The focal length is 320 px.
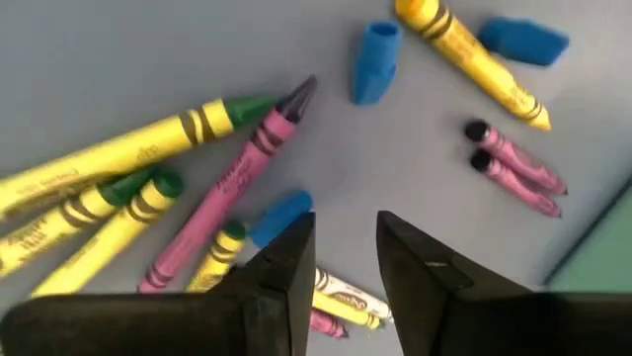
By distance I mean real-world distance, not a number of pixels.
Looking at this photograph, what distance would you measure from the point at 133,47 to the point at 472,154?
0.408 ft

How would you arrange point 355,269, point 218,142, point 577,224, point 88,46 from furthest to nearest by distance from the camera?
point 577,224, point 355,269, point 218,142, point 88,46

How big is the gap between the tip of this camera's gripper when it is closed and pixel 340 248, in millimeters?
32

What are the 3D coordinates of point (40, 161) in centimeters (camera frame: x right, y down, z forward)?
(-7.0, -0.4, 8.1)

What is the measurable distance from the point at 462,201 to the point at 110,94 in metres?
0.141

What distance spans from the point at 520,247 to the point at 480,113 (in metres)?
0.116

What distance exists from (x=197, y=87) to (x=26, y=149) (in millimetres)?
44

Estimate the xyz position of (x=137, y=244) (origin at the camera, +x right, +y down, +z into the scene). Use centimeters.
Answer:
(-5.8, 2.2, 10.4)

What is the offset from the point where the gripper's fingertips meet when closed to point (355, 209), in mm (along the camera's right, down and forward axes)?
(5, -5, 19)

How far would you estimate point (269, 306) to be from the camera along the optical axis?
0.049m

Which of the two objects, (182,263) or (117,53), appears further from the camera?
(182,263)

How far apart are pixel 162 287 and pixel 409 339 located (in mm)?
79

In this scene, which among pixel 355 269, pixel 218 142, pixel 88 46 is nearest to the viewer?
pixel 88 46

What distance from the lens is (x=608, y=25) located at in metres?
0.118

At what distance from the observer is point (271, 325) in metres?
0.049

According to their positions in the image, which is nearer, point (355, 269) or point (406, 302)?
point (406, 302)

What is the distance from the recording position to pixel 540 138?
142 millimetres

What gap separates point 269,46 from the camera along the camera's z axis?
0.084 m

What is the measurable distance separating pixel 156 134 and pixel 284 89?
0.036 m

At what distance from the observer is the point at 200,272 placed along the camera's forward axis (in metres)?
0.111

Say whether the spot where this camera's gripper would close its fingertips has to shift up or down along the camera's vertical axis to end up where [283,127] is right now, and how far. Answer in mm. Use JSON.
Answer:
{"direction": "up", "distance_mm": 32}

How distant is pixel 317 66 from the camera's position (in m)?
0.091

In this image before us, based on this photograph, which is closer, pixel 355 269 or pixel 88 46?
pixel 88 46

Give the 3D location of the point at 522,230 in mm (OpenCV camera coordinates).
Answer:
(119, 31, 183)

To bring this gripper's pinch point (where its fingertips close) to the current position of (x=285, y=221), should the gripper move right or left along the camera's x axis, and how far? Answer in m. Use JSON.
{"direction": "left", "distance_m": 0.020}

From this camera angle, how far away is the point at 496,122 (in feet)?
0.417

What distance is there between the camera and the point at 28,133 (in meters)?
0.077
